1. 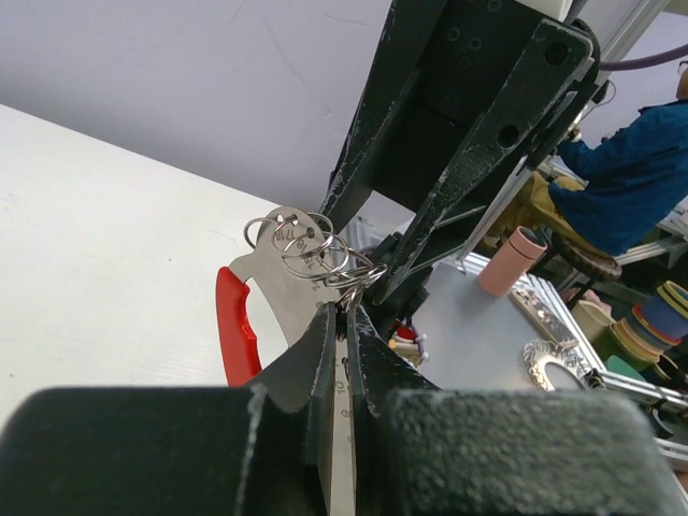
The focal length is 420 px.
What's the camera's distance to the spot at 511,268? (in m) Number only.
0.792
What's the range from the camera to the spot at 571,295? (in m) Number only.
2.480
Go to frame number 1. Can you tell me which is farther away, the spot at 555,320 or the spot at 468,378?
spot at 555,320
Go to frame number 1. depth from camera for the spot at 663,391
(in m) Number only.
0.798
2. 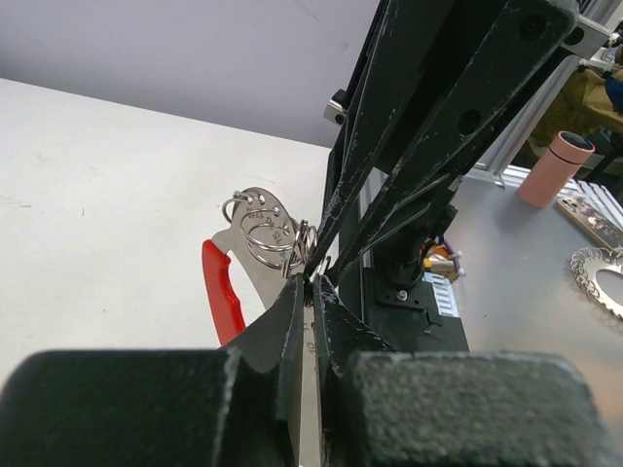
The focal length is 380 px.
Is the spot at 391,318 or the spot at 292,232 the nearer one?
spot at 292,232
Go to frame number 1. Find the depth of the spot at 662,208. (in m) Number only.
1.552
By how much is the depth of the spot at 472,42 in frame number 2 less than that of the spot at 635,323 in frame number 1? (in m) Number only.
2.172
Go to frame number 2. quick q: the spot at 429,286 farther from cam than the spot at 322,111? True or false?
False
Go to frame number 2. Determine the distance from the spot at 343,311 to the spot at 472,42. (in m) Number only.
0.107
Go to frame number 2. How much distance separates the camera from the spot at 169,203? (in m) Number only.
0.536
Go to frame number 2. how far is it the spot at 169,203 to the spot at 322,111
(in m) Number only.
0.356
